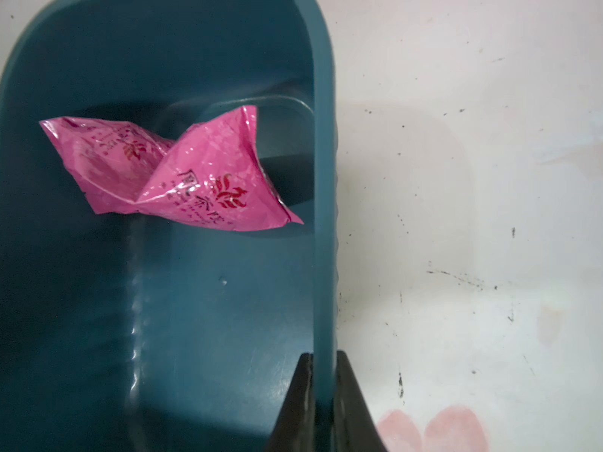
Input: Estimate the extra distance from the camera to the spot at pixel (54, 110) compared with the pink tea bag seen at (196, 176). [inches]
Output: 0.9 inches.
Input: Range to the spot at pixel (172, 301) (inches)?
Output: 7.1 inches.
Input: Depth-wise, which is further back, the spot at pixel (413, 74) or the spot at pixel (74, 135)?
Output: The spot at pixel (413, 74).
Input: How far off is the spot at pixel (54, 110) from the pink tea bag seen at (196, 176) (inches)?
Output: 3.8 inches.
Input: The spot at pixel (365, 219) — depth (inches)?
Output: 6.3 inches.
